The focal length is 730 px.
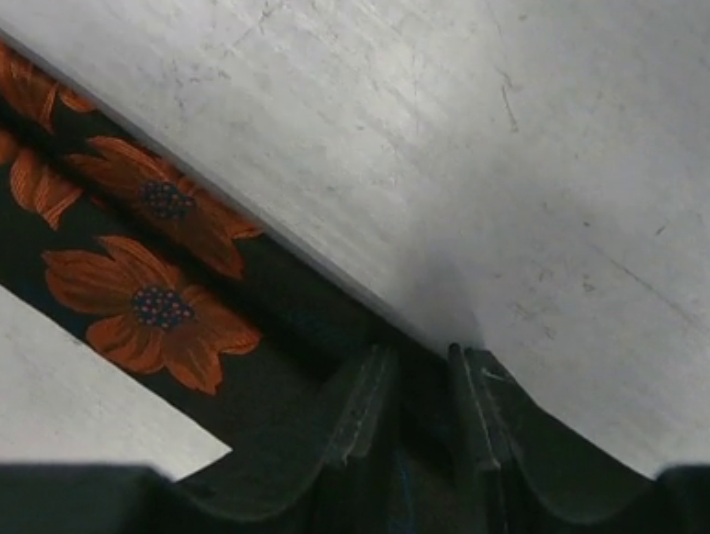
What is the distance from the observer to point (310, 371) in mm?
156

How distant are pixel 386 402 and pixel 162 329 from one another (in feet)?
0.188

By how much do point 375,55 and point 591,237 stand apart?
51mm

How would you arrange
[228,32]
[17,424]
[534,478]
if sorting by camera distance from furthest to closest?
[17,424], [228,32], [534,478]

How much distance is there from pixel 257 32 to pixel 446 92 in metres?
0.036

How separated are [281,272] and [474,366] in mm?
45

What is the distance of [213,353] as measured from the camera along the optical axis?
0.155 meters

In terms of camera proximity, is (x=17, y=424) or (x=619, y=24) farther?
(x=17, y=424)

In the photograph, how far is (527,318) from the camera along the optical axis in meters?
0.141

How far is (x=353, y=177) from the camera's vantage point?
0.453ft

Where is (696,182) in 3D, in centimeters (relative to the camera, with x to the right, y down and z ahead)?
(5.8, -1.4, 11.8)

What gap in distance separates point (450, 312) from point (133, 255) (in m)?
0.066

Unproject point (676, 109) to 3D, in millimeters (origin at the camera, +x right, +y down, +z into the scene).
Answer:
(53, -26, 114)

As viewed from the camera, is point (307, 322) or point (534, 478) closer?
point (534, 478)

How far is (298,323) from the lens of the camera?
0.504ft

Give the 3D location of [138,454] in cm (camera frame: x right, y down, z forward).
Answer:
(-5.6, 4.9, 19.6)

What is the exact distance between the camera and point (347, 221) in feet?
0.470

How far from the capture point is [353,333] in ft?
0.494

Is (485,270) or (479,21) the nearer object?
(479,21)

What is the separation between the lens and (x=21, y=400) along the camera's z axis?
199 millimetres

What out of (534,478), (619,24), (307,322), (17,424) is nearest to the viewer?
(534,478)

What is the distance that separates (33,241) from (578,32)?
0.375 feet

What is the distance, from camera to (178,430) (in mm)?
187
